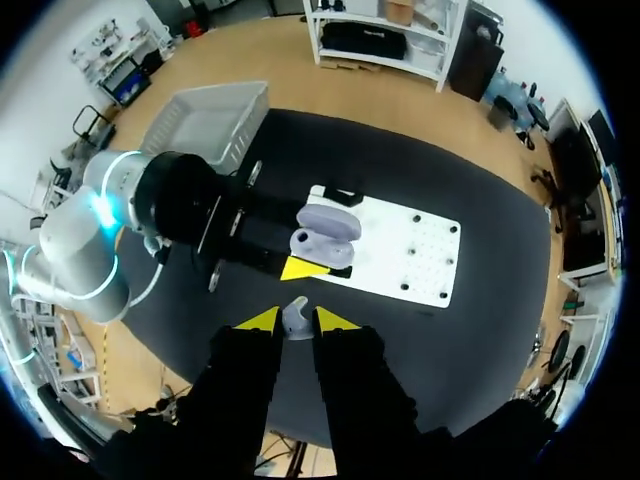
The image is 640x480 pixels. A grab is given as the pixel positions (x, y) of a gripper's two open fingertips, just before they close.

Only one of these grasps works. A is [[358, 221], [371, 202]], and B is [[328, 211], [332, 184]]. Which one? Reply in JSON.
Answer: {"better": "B", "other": "slips"}

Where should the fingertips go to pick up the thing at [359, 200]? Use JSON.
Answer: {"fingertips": [[340, 210], [345, 190]]}

